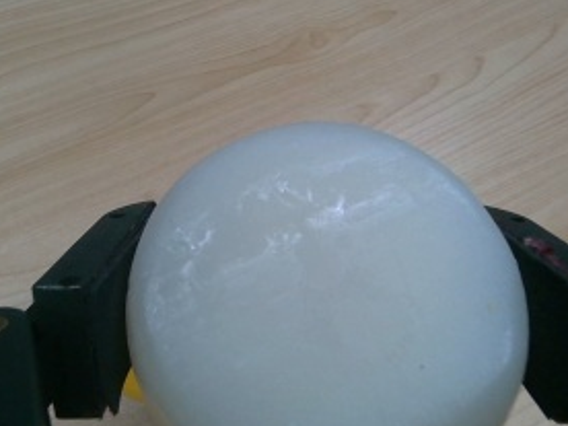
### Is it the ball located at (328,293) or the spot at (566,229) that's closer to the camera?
The ball located at (328,293) sits closer.

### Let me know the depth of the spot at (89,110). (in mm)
That's 236 mm.

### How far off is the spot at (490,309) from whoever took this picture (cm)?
Somewhere near 7.0 cm.

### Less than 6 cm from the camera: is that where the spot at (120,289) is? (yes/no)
No.

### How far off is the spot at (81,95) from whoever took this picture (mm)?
Somewhere near 240 mm.

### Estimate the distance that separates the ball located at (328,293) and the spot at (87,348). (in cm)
Estimated: 3.7 cm.

